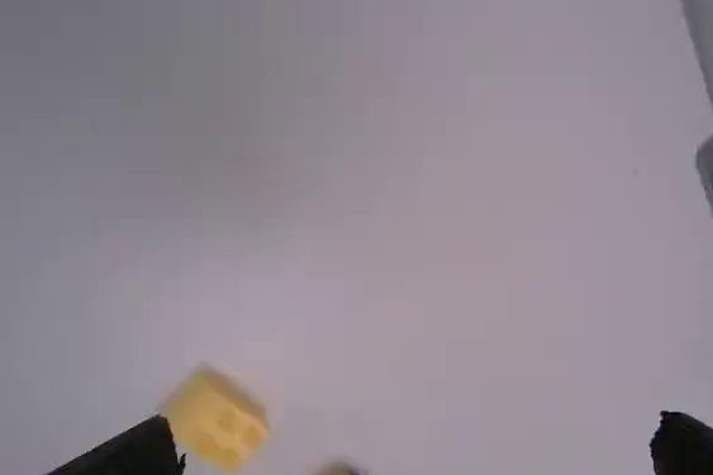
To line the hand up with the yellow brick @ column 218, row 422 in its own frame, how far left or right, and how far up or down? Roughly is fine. 10cm to the left, then 11cm down
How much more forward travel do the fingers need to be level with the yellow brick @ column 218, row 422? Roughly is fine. 12cm
